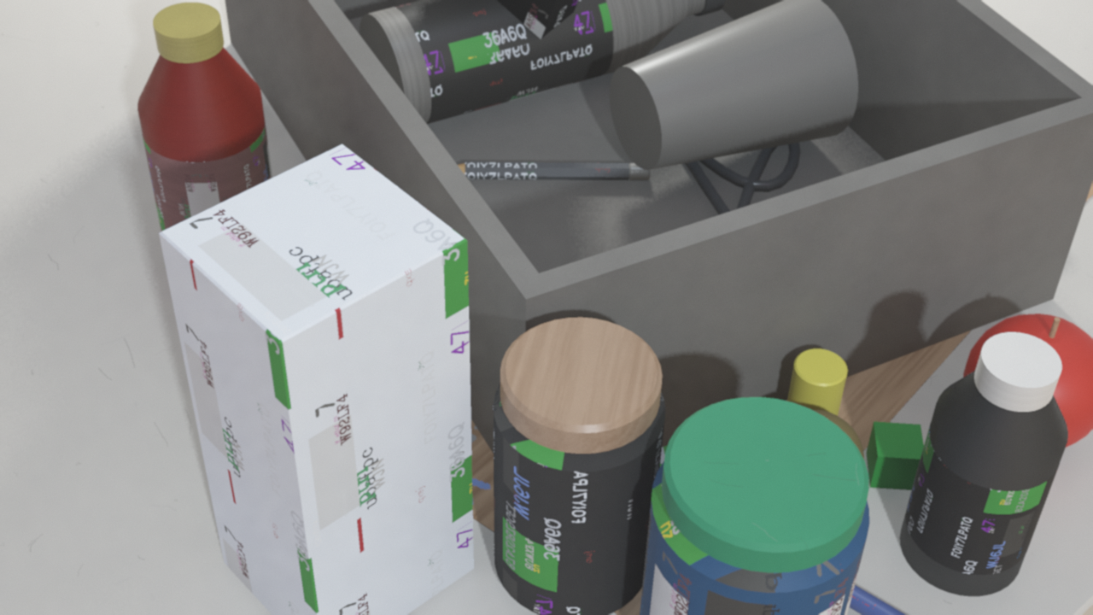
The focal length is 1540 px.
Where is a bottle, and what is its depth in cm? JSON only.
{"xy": [986, 469], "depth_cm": 59.2}
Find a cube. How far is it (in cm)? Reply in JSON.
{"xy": [894, 454], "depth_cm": 67.3}
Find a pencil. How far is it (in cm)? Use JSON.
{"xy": [554, 171], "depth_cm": 83.2}
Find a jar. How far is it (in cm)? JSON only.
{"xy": [575, 465], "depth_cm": 56.0}
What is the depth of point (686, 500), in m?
0.529
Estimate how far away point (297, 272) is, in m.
0.510
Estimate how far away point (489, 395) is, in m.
0.674
